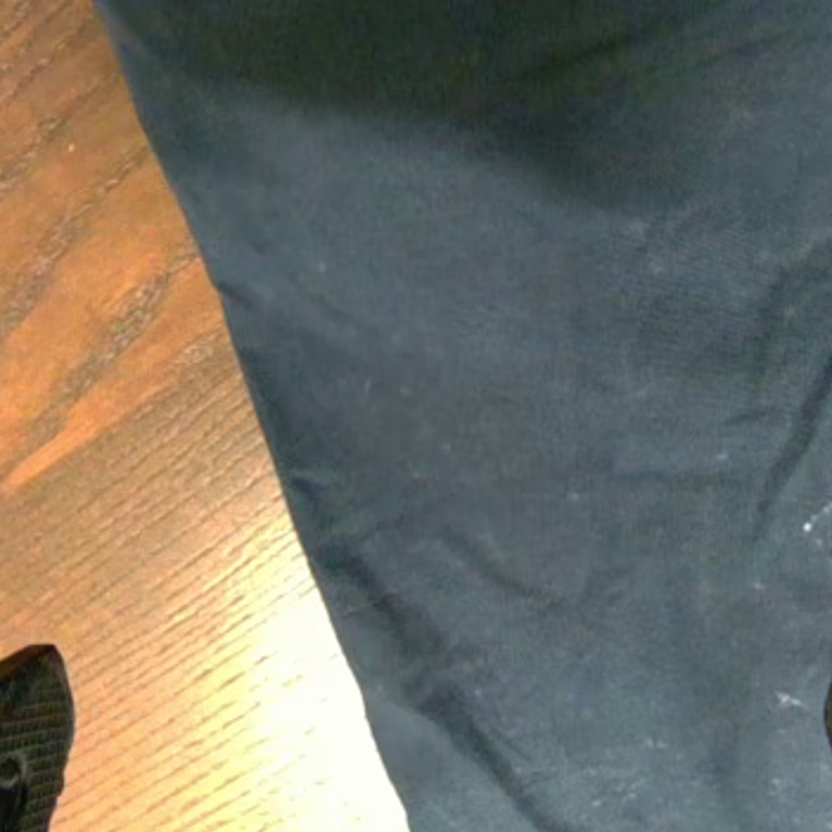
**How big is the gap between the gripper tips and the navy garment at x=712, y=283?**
11.6 centimeters

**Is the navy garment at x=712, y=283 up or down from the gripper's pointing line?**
up

